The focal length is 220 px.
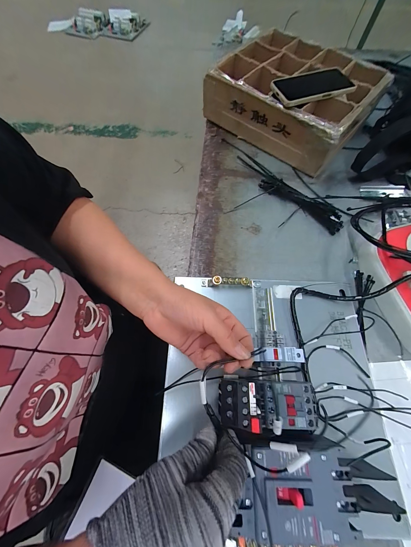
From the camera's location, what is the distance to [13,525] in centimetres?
17.1

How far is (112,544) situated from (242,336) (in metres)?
0.193

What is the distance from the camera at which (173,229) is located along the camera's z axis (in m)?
1.180

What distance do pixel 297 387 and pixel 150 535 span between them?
0.599 ft

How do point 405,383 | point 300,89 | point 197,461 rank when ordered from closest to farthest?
1. point 197,461
2. point 405,383
3. point 300,89

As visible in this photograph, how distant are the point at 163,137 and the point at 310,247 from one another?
135.0 centimetres

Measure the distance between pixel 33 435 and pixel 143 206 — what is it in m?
1.183

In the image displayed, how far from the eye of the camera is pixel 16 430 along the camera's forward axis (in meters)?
0.156

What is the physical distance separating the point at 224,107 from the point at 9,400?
63.8 cm

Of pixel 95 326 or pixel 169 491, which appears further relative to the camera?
pixel 95 326

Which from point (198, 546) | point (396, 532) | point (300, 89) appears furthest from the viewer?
point (300, 89)

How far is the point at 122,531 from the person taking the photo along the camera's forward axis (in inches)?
6.03

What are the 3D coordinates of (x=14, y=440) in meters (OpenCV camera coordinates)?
(-0.136, 0.119, 0.154)

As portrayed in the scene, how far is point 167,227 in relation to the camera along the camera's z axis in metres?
1.180

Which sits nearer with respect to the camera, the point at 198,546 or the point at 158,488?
the point at 198,546

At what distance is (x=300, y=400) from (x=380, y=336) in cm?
22.3

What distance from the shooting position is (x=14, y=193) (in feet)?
0.721

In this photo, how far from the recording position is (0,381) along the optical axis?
5.78 inches

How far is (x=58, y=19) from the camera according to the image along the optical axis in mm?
1756

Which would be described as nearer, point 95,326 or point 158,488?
point 158,488

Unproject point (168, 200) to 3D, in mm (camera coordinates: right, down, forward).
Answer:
(-210, -415, 1227)

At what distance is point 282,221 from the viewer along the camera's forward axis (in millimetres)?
447

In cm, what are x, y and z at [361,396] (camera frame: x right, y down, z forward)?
(22.3, 17.6, 30.9)
